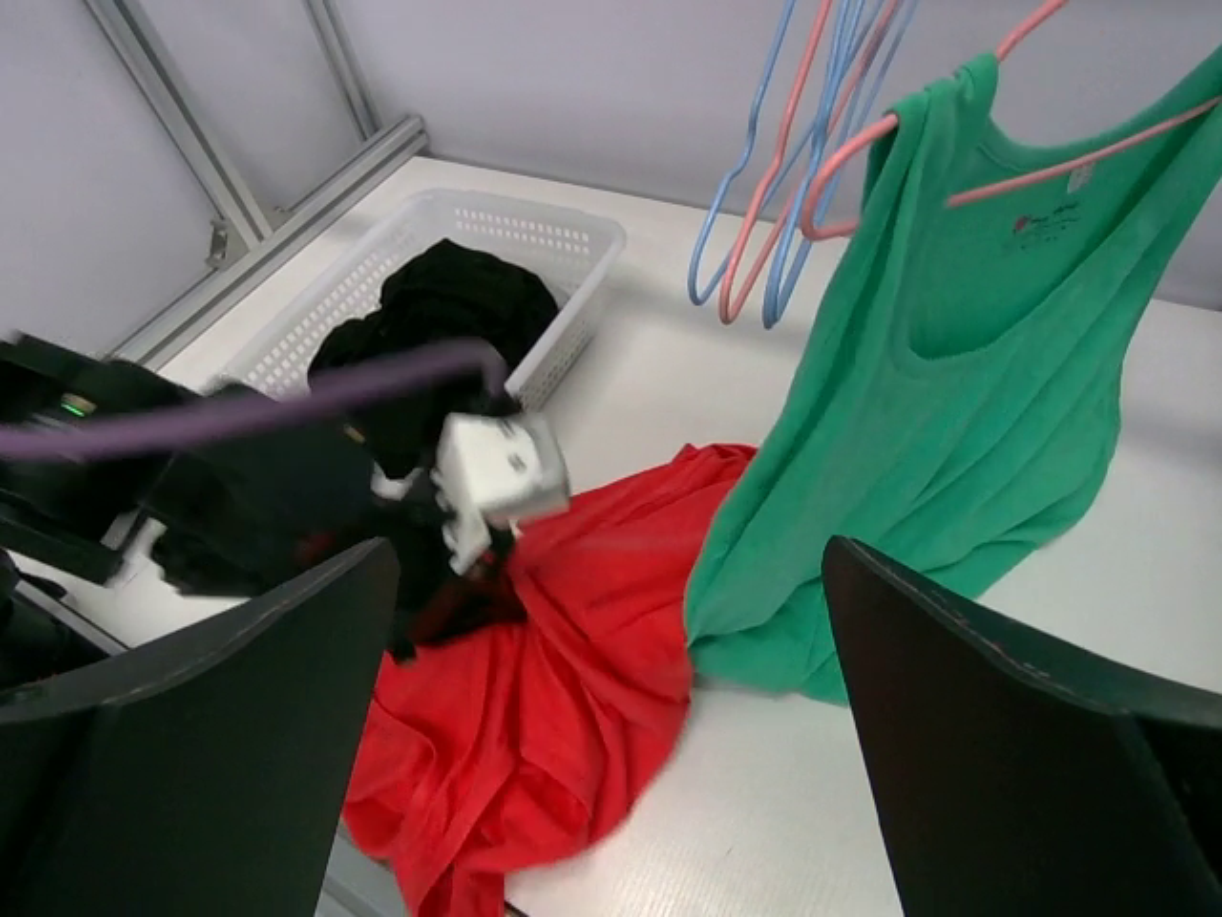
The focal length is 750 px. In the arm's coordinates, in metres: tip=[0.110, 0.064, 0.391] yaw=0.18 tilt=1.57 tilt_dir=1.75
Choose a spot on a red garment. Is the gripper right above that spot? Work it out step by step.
Red garment: at (510, 746)
Where the gripper would land: (695, 898)
Offset right in the picture ≈ -0.107 m
Offset up in the picture ≈ 0.077 m
Picture right, in the arm's axes = (cos(yaw), sin(yaw)) = (cos(0.18), sin(0.18)) = (0.984, 0.179)
Picture up, in the arm's axes = (-sin(yaw), cos(yaw)) = (-0.179, 0.984)
Move = offset right × picture right + offset up × picture up = -0.107 × (0.984, 0.179) + 0.077 × (-0.179, 0.984) = (-0.119, 0.057) m
Target = tip + move = (0.110, 0.064) + (-0.119, 0.057) = (-0.009, 0.121) m
Distance to move = √((-0.119)² + 0.057²) = 0.132 m
Lined up (within 0.02 m)? 0.132 ≥ 0.02, so no
